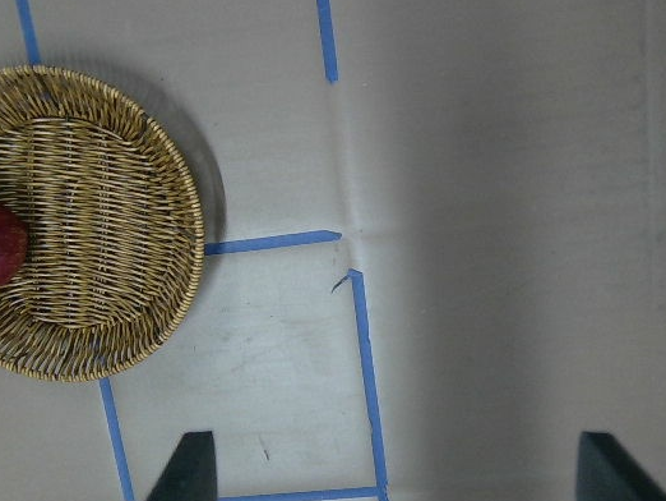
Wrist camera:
What's the distance to the point at (273, 254) from the camera position? Report lengths in centimeters. Tell me briefly. -> The point at (273, 254) sits about 49.7 cm away.
What is the true 3D distance from the point at (410, 354) to the point at (416, 292)? Report lengths in centimeters. Tell me briefly. -> Straight line: 5.6 cm.
Estimate depth: the point at (287, 185). Report lengths in centimeters. Tell me briefly. -> 48.2 cm or so.
